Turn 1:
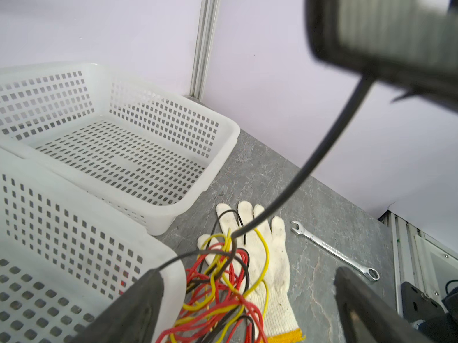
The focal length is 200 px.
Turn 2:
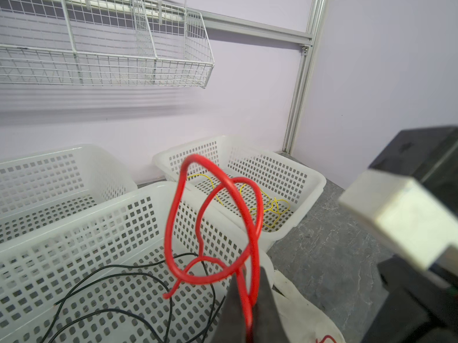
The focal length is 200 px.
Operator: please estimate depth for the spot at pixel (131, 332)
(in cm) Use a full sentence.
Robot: Relative to the camera, the spot at pixel (131, 332) sits at a depth of 27.7cm.
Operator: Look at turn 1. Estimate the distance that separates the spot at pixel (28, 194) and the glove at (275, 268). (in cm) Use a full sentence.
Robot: A string stretched from the spot at pixel (28, 194) to the glove at (275, 268) would measure 31.0cm.
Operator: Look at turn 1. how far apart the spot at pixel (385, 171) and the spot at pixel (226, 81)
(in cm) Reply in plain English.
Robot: Straight-line distance, the spot at pixel (385, 171) to the spot at pixel (226, 81): 53.5cm.
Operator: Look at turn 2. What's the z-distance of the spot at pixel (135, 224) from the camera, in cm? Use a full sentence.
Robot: Along the camera's viewing axis, the spot at pixel (135, 224) is 35.9cm out.
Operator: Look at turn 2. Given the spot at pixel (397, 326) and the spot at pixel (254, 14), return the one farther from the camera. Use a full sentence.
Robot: Of the spot at pixel (397, 326) and the spot at pixel (254, 14), the more distant from the viewpoint is the spot at pixel (254, 14).
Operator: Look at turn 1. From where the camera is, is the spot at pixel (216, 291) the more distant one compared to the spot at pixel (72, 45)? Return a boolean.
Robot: false
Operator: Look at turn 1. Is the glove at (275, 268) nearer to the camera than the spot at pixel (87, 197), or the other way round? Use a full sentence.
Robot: Out of the spot at pixel (87, 197) and the glove at (275, 268), closest to the camera is the spot at pixel (87, 197).
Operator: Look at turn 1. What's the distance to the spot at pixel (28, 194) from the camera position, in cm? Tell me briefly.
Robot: The depth of the spot at pixel (28, 194) is 20.7cm.
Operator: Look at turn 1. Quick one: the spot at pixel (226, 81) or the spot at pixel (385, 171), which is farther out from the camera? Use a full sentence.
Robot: Of the pair the spot at pixel (385, 171) and the spot at pixel (226, 81), the one farther out is the spot at pixel (226, 81).
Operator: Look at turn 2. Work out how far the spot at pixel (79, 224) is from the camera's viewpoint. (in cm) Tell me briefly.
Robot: The depth of the spot at pixel (79, 224) is 30.1cm.
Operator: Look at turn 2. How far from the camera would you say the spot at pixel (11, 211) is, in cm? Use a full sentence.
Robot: The camera is separated from the spot at pixel (11, 211) by 43.5cm.
